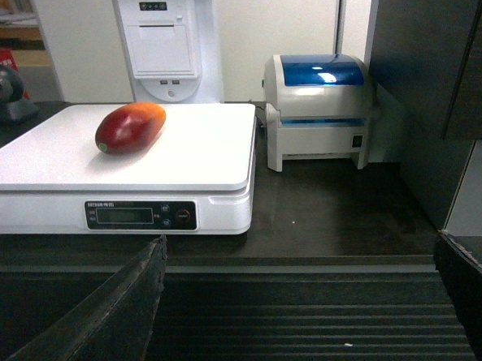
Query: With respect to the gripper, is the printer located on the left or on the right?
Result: Right.
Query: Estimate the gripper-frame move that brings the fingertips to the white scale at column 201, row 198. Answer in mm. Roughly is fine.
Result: Left 88 millimeters, down 143 millimeters, forward 233 millimeters.
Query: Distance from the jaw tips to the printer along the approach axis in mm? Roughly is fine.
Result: 413 millimeters.
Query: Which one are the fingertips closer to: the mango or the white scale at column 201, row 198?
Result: The white scale.
